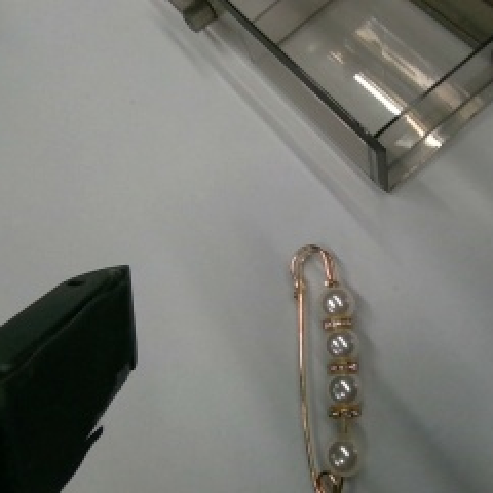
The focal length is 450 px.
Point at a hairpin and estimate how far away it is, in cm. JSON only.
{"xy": [335, 298], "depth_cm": 14.2}
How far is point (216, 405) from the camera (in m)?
0.14
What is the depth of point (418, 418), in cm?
13.3
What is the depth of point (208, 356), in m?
0.15
